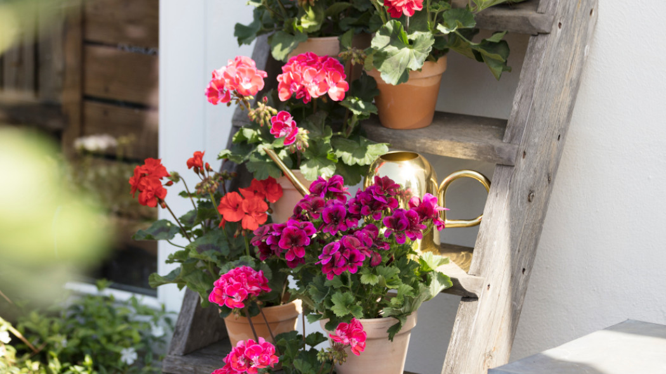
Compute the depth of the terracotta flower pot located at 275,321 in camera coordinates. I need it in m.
1.68 m
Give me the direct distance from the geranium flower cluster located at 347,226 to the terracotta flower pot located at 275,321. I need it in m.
0.29 m
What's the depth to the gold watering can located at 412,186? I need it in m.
1.63 m
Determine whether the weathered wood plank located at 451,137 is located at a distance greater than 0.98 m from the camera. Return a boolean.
true
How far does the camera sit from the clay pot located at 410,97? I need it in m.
1.67 m
